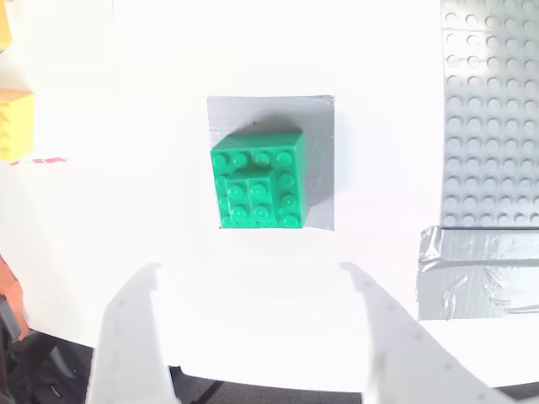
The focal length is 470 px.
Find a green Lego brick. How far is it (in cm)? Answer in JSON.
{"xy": [258, 168], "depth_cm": 16.4}
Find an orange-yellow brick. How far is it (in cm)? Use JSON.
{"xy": [15, 103], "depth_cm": 17.6}
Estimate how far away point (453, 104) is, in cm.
16.0
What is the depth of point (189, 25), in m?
0.169
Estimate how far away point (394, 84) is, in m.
0.164
